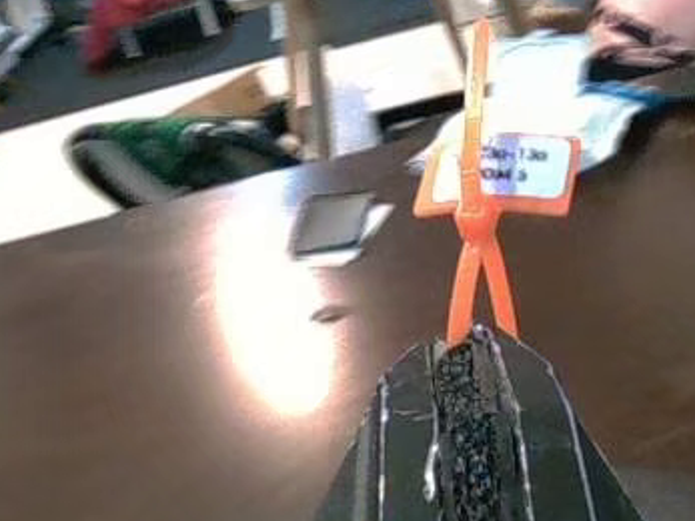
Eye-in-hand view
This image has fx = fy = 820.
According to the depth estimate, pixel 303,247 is 601 mm from the camera.
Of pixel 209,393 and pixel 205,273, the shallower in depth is pixel 209,393.
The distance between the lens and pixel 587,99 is 626 mm.
